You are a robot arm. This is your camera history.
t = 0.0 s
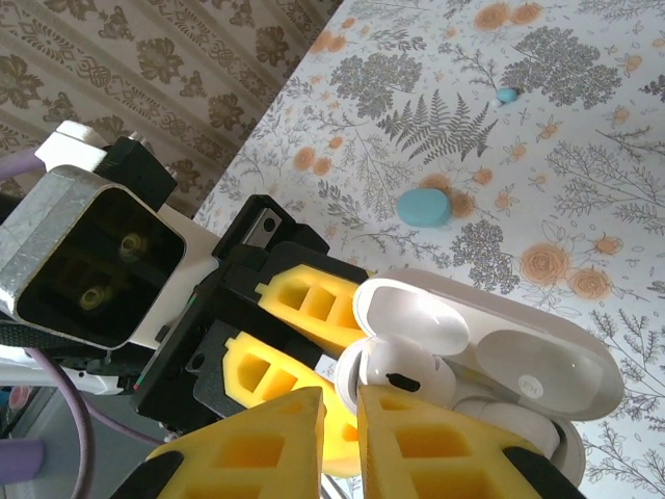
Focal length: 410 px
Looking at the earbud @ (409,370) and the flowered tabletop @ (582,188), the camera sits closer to the earbud.
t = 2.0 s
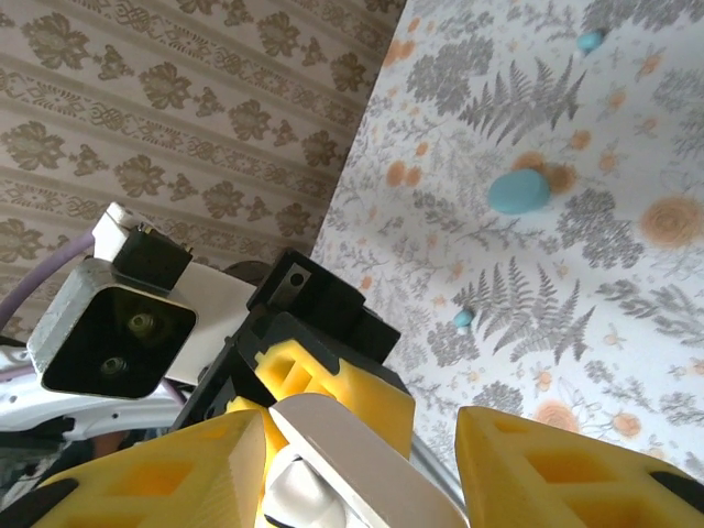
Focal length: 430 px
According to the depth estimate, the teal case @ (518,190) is 42 centimeters from the camera.
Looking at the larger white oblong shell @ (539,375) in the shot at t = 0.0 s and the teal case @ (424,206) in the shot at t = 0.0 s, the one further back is the teal case.
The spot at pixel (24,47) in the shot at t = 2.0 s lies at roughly 54 centimeters from the camera.
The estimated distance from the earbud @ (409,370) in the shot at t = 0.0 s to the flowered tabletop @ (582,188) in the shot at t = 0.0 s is 38 centimeters.
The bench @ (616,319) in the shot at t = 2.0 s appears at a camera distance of 35 centimeters.
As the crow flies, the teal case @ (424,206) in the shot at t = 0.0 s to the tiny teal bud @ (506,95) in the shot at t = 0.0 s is 16 centimeters.
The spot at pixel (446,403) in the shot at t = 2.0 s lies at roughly 48 centimeters from the camera.
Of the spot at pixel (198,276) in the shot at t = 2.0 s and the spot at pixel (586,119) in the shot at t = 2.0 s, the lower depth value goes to the spot at pixel (198,276) in the shot at t = 2.0 s.
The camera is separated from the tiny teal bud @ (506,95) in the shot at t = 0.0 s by 45 centimeters.
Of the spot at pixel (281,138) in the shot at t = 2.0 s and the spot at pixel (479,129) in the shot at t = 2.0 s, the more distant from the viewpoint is the spot at pixel (281,138) in the shot at t = 2.0 s.
